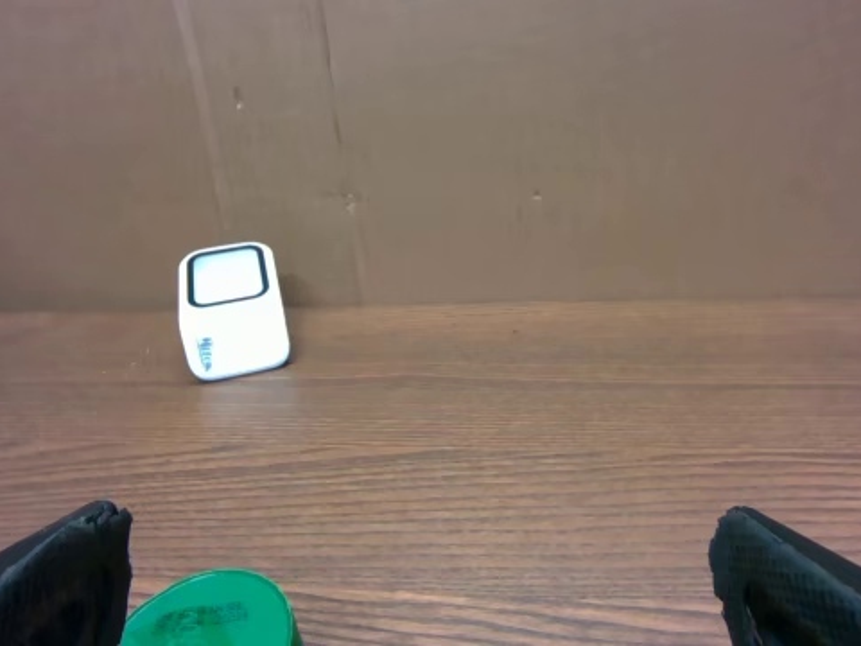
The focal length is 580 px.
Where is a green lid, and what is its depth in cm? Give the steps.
Position in the image: (223, 609)
Edges: (140, 608), (289, 608)
Size in pixels = 289 - 140 = 149 px
Actual size ≈ 5.6 cm
Depth = focal length * actual size / size in pixels = 580 * 5.6 / 149 = 21.8 cm
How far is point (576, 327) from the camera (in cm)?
56.7
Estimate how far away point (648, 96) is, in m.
0.525
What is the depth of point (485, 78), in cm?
53.8
